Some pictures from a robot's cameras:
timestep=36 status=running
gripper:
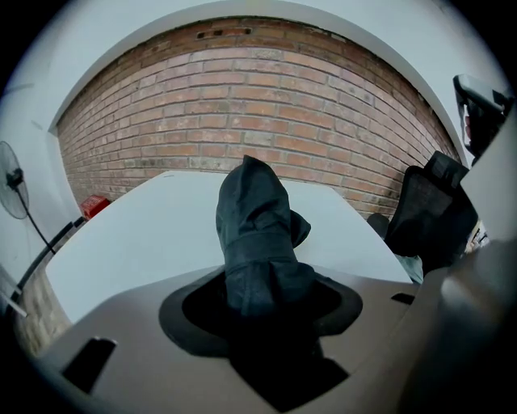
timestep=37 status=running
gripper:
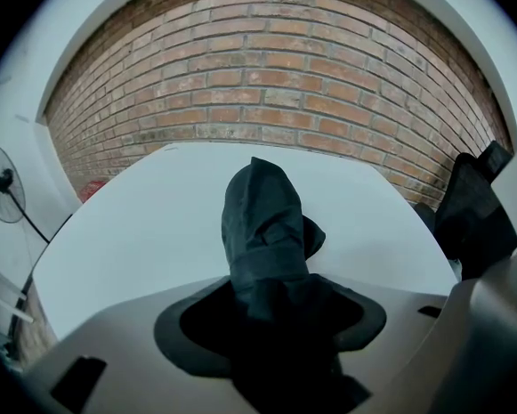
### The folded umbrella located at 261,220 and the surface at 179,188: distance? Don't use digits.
twenty-two centimetres

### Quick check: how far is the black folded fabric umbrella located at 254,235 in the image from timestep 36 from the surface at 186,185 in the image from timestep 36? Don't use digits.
thirty-nine centimetres

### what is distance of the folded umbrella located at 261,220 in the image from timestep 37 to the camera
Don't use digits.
ten centimetres

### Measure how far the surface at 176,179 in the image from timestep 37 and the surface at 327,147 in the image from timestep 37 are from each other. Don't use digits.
forty-five centimetres

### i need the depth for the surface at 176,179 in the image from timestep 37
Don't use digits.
twenty-seven centimetres

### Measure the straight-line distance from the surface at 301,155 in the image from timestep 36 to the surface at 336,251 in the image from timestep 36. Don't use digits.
thirty-nine centimetres

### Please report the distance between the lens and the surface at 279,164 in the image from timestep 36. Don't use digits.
forty-eight centimetres

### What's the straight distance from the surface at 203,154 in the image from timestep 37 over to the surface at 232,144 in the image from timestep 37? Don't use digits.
eleven centimetres

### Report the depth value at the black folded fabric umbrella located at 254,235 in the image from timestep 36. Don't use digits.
ten centimetres

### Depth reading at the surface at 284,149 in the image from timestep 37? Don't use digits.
forty-one centimetres

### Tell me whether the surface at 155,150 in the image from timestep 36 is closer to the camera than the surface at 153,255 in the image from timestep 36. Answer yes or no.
no

